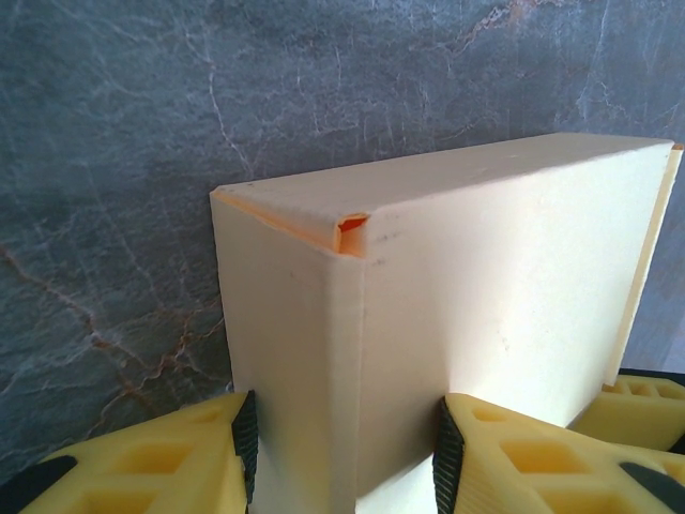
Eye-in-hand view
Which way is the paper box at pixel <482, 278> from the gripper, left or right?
right
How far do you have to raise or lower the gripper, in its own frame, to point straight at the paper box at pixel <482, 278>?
3.1 cm up
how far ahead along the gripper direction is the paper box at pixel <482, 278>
0.7 cm
